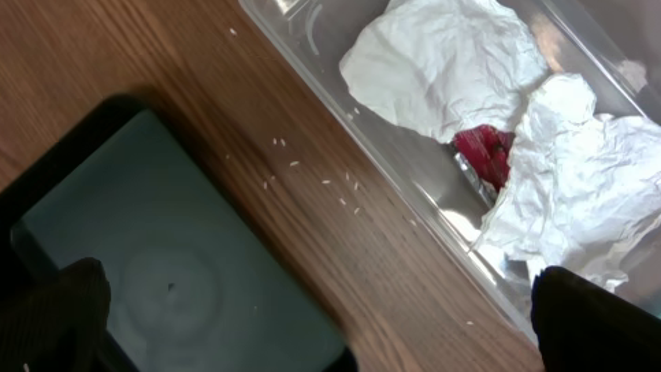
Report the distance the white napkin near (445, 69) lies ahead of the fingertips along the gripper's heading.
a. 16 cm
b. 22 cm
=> b
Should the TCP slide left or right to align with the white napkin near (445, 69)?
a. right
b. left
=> a
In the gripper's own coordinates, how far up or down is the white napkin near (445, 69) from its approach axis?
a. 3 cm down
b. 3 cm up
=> a
